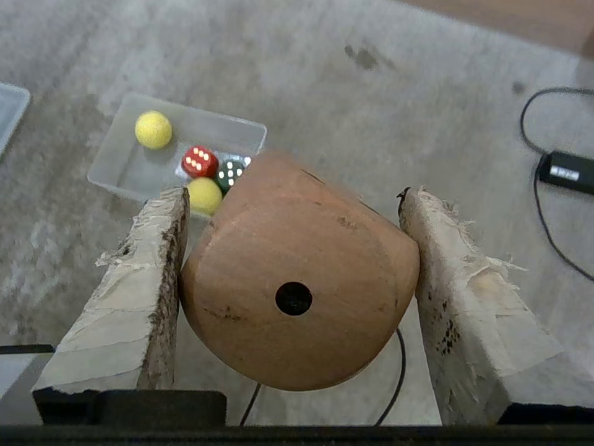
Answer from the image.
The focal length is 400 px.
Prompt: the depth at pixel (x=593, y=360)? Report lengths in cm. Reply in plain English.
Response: Maybe 64.5 centimetres.

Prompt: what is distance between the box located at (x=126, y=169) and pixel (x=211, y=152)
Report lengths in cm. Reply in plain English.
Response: About 17.7 centimetres, straight-line.

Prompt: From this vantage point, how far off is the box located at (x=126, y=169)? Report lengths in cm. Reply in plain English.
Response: 71.9 centimetres from the camera.

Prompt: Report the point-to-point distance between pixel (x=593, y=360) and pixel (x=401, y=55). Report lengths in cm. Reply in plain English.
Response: I get 60.5 centimetres.

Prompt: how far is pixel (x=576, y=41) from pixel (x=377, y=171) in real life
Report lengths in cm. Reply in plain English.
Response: Around 46.7 centimetres.

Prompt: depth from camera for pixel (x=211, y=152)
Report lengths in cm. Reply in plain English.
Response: 67.9 centimetres from the camera.

